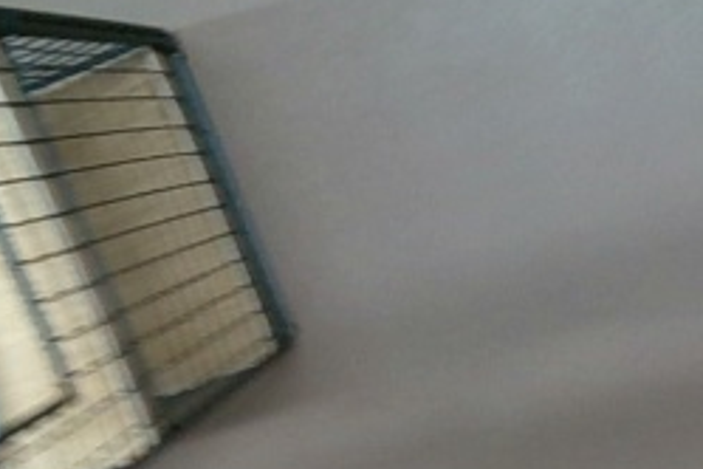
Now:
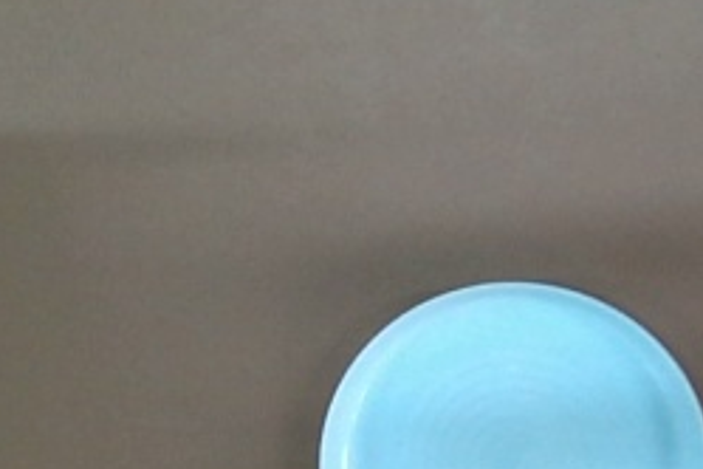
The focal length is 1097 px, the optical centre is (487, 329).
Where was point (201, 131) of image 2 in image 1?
out of view
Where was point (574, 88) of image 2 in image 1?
out of view
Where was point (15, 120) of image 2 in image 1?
out of view
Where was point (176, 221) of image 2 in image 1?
[599, 16]
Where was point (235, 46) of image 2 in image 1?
out of view
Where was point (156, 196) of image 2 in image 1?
out of view
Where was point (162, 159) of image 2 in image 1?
out of view
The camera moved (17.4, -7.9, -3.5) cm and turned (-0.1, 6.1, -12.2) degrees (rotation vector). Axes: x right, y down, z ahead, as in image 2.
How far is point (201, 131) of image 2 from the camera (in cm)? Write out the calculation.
Same point in image 1: out of view, so can't triangulate
Depth by eye ≈ 50.7 cm
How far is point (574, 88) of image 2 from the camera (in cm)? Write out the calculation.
Same point in image 1: out of view, so can't triangulate
Depth by eye ≈ 49.4 cm
